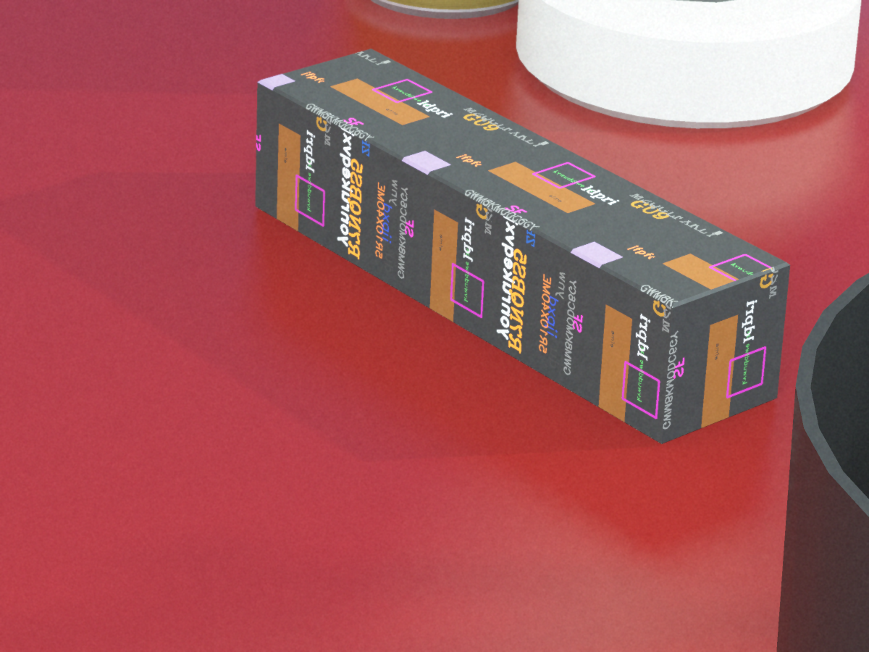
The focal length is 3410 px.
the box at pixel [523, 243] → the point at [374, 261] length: 6.9 centimetres
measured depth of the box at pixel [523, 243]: 91.7 centimetres
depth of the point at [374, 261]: 97.3 centimetres
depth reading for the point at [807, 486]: 66.9 centimetres
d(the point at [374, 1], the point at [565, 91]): 10.0 centimetres
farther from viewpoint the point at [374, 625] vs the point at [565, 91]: the point at [565, 91]
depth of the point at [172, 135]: 105.6 centimetres
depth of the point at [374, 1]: 115.8 centimetres
